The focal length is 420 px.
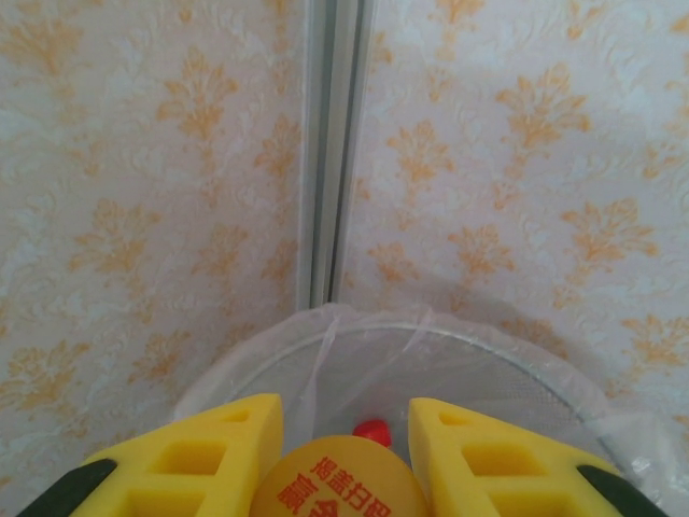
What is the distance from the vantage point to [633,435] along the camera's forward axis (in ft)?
0.79

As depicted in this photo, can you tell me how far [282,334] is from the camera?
27.1cm

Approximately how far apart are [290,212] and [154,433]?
0.32 metres

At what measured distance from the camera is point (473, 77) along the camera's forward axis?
10.98 inches

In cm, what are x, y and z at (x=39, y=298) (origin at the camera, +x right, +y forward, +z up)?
(-15.7, 22.0, -2.1)

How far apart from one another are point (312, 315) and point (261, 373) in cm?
4.9

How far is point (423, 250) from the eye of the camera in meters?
0.39

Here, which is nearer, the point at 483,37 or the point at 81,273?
the point at 81,273

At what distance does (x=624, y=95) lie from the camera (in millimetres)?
235

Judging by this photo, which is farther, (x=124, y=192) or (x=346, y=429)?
(x=346, y=429)

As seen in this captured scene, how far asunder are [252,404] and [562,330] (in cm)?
32.9

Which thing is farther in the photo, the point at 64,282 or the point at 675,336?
the point at 675,336

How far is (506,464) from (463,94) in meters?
0.27

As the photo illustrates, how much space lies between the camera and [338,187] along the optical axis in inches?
14.92

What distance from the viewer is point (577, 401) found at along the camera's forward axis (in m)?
0.26

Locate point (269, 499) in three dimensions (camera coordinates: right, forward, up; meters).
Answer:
(-0.012, 0.070, -0.040)

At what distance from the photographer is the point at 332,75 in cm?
30.7

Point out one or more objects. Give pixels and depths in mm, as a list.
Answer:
- bin [505, 360]: 284 mm
